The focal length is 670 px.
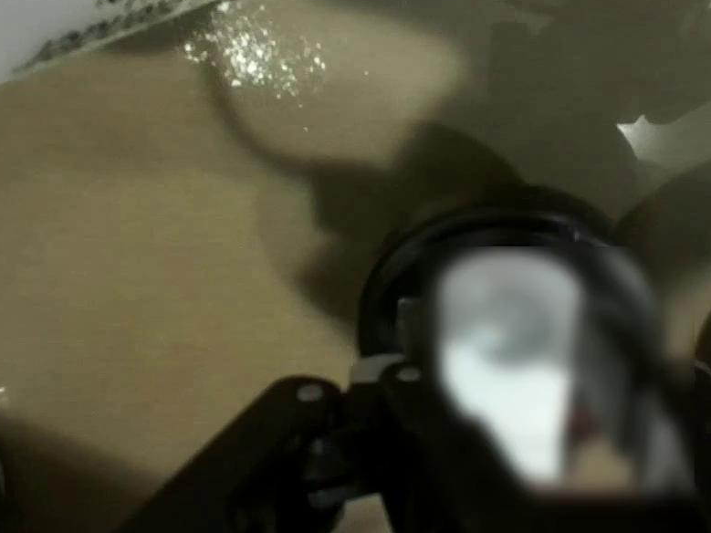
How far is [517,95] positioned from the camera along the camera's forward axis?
23.6 centimetres

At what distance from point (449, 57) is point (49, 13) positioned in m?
0.149

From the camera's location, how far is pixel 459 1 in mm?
227

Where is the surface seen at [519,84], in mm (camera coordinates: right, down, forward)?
(58, -64, 234)

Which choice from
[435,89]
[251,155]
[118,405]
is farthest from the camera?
[118,405]

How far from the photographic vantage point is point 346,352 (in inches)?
12.41

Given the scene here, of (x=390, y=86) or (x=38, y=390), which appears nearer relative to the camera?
(x=390, y=86)

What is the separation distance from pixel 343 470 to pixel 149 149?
0.215 meters

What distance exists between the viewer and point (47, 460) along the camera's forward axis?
16.79 inches

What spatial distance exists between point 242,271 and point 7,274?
137 millimetres

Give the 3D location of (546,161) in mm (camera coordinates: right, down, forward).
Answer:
(70, -39, 245)

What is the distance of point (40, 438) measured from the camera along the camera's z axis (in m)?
0.418

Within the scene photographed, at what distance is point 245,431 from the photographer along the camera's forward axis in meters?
0.108

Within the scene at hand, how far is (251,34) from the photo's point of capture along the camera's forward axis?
0.255 m

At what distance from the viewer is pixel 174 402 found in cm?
36.8

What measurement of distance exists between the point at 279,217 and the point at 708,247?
17.1 cm

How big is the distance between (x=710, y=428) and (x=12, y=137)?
31.0 cm

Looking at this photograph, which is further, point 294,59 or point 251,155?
point 251,155

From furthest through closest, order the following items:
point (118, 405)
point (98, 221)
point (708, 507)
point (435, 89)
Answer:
point (118, 405) → point (98, 221) → point (435, 89) → point (708, 507)

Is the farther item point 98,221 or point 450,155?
point 98,221

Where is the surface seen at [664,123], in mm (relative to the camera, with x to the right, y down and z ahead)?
(106, -49, 226)

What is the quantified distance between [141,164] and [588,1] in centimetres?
19.3

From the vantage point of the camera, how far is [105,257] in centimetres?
33.2
